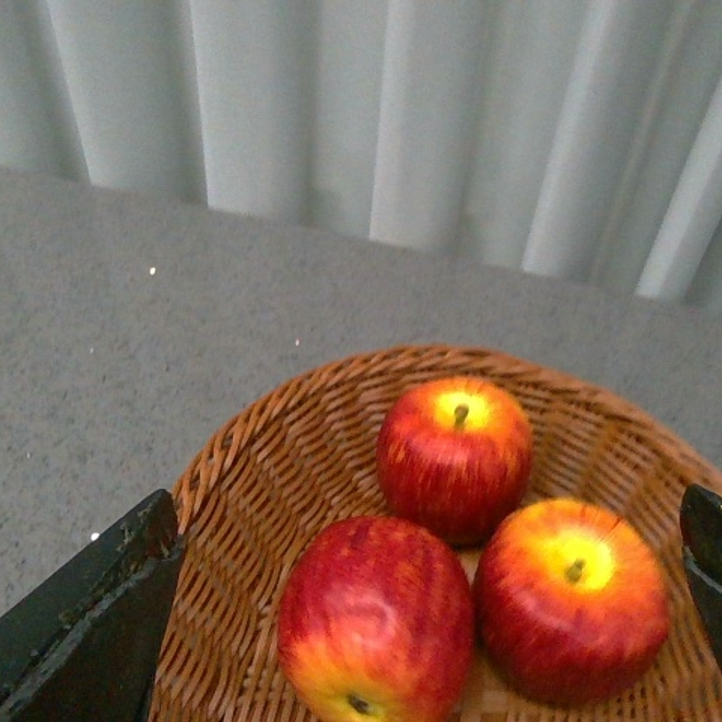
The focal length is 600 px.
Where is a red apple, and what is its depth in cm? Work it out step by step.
Pixel: (375, 623)
Edges: (279, 619), (473, 619)
Apparent span = 473 - 279 = 194 px
True span ≈ 6.4 cm
Depth = focal length × true span / apparent span = 600 × 6.4 / 194 = 19.8 cm
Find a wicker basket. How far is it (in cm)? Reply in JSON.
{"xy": [285, 470], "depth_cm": 29.1}
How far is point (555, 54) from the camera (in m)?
0.446
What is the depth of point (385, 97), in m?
0.473
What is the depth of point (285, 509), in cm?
28.8
